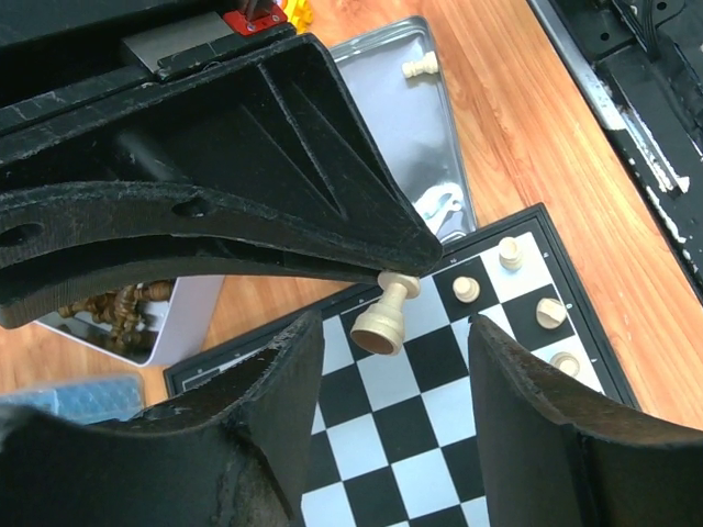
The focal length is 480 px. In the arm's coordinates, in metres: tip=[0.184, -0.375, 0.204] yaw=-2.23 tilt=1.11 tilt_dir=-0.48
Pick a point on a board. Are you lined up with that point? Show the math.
Board: at (393, 471)
Where the gripper would land if lowered vertically: (396, 323)
Offset right in the image ≈ -0.062 m
Offset up in the image ≈ -0.085 m
Image right, in the arm's axes = (cos(yaw), sin(yaw)) = (cos(-2.23), sin(-2.23)) = (-0.612, -0.790)
Image up, in the arm's axes = (-sin(yaw), cos(yaw)) = (0.790, -0.612)
Move = offset right · image right + offset up · image up = -0.062 · (-0.612, -0.790) + (-0.085) · (0.790, -0.612) = (-0.029, 0.101) m
Goal = tip + move = (0.184, -0.375) + (-0.029, 0.101) = (0.155, -0.274) m
Length of the move = √((-0.029)² + 0.101²) = 0.105 m
Lined up (within 0.02 m)? 0.105 ≥ 0.02, so no
